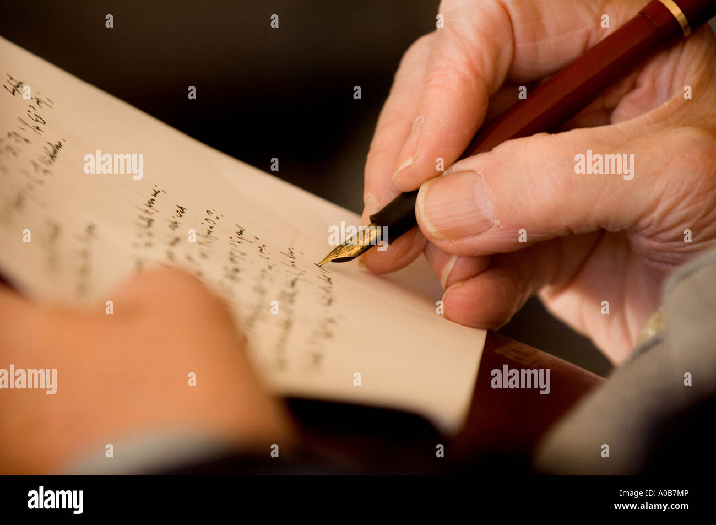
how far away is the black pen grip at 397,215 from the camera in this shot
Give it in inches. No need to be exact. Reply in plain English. Relative to the camera, the black pen grip at 397,215 sits at a depth of 6 in.
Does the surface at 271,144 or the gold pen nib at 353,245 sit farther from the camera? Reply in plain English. When the surface at 271,144 and the gold pen nib at 353,245 are compared by camera distance, the farther is the surface at 271,144.
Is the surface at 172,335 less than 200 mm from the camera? Yes
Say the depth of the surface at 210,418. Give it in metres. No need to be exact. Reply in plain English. In camera coordinates, the surface at 210,418 has a depth of 0.11 m.
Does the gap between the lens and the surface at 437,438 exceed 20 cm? No
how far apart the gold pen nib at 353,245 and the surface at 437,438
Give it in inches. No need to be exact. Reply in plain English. The real-world distance between the gold pen nib at 353,245 and the surface at 437,438 is approximately 2 in.
